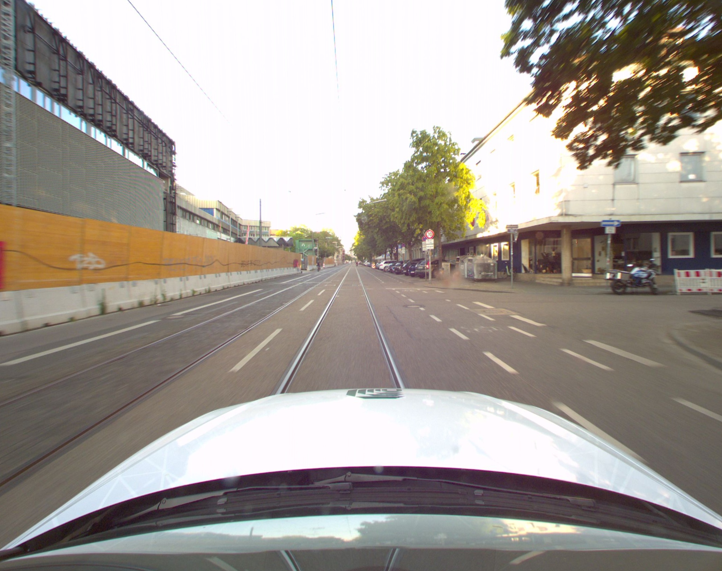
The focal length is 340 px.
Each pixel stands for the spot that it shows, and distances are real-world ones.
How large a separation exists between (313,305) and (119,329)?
5.45m

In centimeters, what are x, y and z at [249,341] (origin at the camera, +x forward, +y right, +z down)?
(674, -216, 106)

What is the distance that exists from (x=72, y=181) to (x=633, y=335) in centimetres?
3684

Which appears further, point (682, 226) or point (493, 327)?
point (682, 226)

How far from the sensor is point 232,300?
48.3ft

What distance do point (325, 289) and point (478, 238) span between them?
52.2 feet

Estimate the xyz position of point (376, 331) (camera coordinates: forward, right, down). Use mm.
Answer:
(7514, 353, 979)

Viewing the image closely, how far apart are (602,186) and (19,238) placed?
74.8ft

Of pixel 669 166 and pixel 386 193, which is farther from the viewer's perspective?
pixel 386 193

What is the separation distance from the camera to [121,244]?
12.1 m

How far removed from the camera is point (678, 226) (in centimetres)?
1670

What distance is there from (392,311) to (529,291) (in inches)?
367

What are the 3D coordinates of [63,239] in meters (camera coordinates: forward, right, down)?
(9.79, -8.46, -1.31)

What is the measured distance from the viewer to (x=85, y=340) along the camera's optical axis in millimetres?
7257

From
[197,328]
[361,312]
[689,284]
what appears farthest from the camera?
[689,284]

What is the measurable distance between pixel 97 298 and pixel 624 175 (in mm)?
23567

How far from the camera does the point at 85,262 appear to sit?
419 inches

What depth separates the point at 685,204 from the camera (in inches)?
651

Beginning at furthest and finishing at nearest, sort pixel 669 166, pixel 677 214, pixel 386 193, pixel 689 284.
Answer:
1. pixel 386 193
2. pixel 669 166
3. pixel 677 214
4. pixel 689 284

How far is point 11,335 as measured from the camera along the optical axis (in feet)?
27.0

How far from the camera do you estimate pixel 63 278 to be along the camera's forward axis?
9940 millimetres

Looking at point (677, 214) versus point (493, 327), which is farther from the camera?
point (677, 214)

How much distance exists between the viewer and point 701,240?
16.7 m
